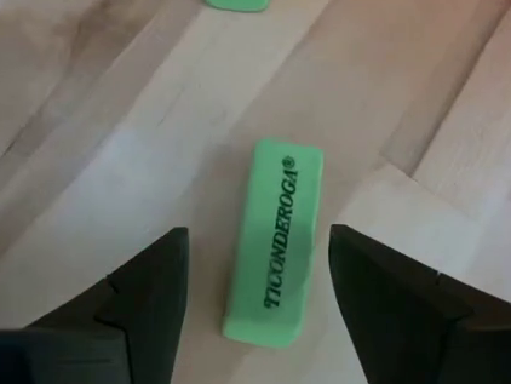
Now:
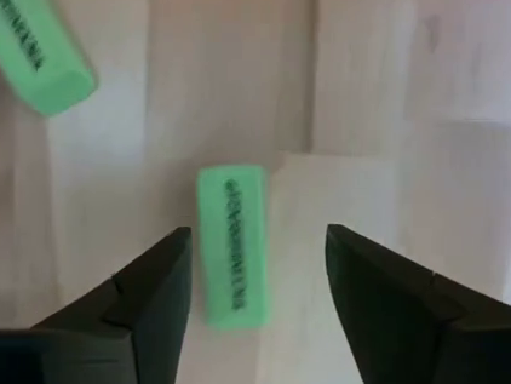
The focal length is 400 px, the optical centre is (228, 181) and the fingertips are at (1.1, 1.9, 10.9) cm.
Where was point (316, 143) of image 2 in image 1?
[419, 172]
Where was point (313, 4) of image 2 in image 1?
[469, 67]
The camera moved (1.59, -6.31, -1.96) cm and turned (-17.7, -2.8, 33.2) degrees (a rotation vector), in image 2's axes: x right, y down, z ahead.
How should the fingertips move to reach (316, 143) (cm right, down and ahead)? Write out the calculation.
In image 1: (419, 172)
Lens distortion: small
Without the rotation = (419, 172) rotated by (17.7, 2.8, -33.2) degrees = (385, -78)
Disparity in y = -78 - 143 = -221 px
Pixels from centre = -78 - 181 = -259 px
Depth = (focal length * move down - pixels from centre * move ahead) / disparity = (400 * (-6.31) - (-259) * (-1.96)) / (-221) = (-2524 - 507.64) / (-221) = -3031.64 / (-221) = 13.7 cm
Right of the camera = (x - centre x) * depth / focal length = (316 - 228) * 13.7 / 400 = 3.0 cm
Down from the camera = (y - centre y) * depth / focal length = (143 - 181) * 13.7 / 400 = -1.3 cm
Offset = (right, down, depth) - fingertips = (3.0, -1.3, 13.7) - (1.1, 1.9, 10.9) = (1.9, -3.2, 2.8) cm
Between the fingers? no
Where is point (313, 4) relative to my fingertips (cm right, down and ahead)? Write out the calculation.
In image 1: (469, 67)
Lens distortion: small
Without the rotation = (469, 67) rotated by (17.7, 2.8, -33.2) degrees = (383, -245)
Disparity in y = -245 - 4 = -249 px
Pixels from centre = -245 - 181 = -426 px
Depth = (focal length * move down - pixels from centre * move ahead) / disparity = (400 * (-6.31) - (-426) * (-1.96)) / (-249) = (-2524 - 834.96) / (-249) = -3358.96 / (-249) = 13.5 cm
Right of the camera = (x - centre x) * depth / focal length = (313 - 228) * 13.5 / 400 = 2.9 cm
Down from the camera = (y - centre y) * depth / focal length = (4 - 181) * 13.5 / 400 = -6.0 cm
Offset = (right, down, depth) - fingertips = (2.9, -6.0, 13.5) - (1.1, 1.9, 10.9) = (1.8, -7.9, 2.6) cm
Between the fingers? no
